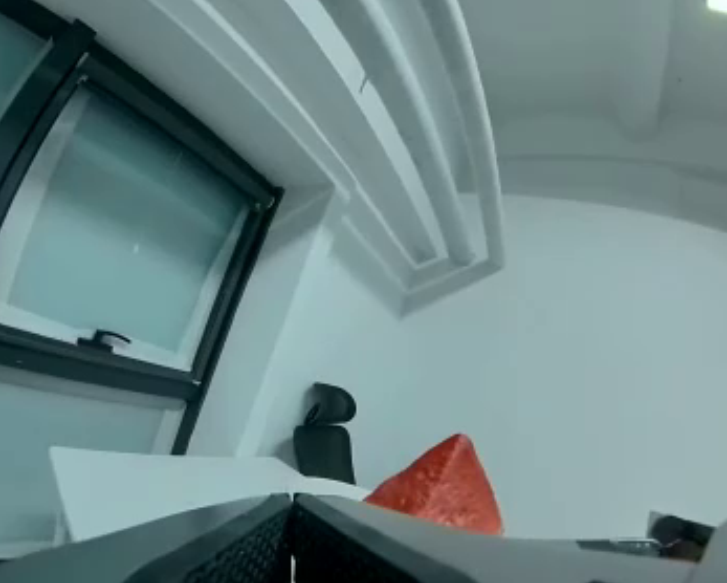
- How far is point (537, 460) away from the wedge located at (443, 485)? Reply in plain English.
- Looks like 162 centimetres.
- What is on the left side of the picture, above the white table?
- It is a window with a dark frame and a handle.
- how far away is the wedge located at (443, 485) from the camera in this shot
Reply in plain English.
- Around 13 centimetres.
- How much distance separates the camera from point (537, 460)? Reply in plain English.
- Close to 135 centimetres.
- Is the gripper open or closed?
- The gripper looks closed, with its two jaws meeting at the bottom of the picture.
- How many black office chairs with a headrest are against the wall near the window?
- Just one.
